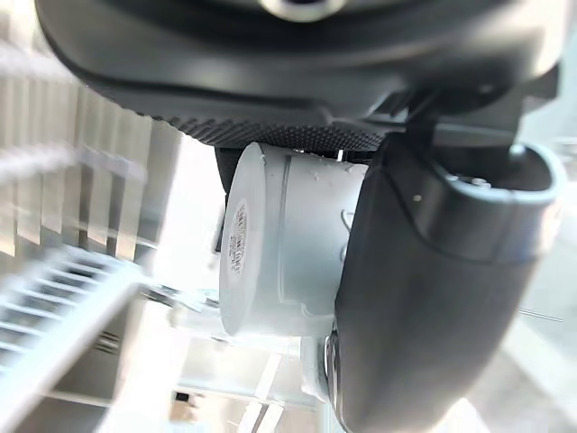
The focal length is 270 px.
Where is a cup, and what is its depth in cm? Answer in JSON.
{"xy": [279, 244], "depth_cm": 6.8}
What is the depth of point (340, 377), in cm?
7.3
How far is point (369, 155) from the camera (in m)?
0.09
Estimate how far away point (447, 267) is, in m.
0.05
